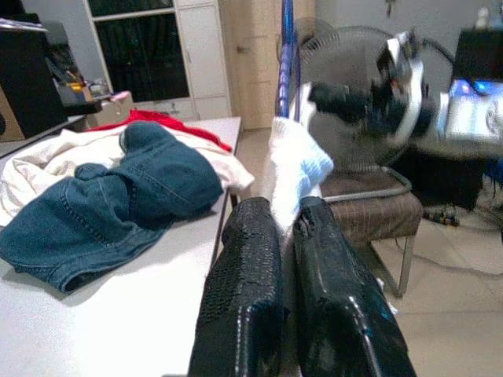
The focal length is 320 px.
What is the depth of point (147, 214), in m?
0.466
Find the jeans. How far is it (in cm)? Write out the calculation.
Location: (110, 205)
Edge pixels: (31, 275), (194, 148)
Span in the image = sqrt((194 - 31)**2 + (275 - 148)**2) = 207 px
Actual span ~ 28.2 cm
Depth = focal length * actual span / span in the image = 320 * 28.2 / 207 = 43.6 cm
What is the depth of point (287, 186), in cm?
8.8
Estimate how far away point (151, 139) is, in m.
0.558
